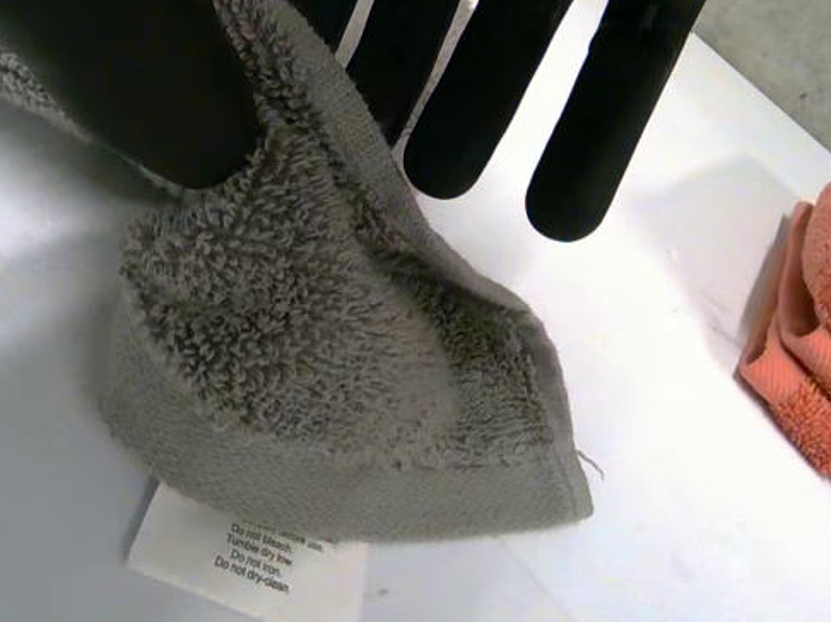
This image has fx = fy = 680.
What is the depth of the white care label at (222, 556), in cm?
13.5
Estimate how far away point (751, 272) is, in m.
0.31
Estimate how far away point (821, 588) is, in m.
0.20
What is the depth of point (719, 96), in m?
0.47
